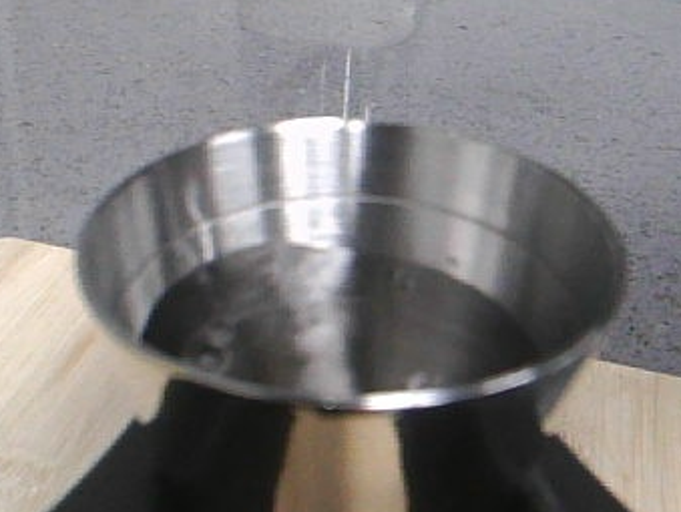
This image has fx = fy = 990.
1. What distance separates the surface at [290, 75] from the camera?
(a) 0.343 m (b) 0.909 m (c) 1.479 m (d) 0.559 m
(d)
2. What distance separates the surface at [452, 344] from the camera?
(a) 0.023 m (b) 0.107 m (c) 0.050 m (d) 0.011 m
(b)
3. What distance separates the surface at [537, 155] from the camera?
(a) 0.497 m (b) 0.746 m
(a)
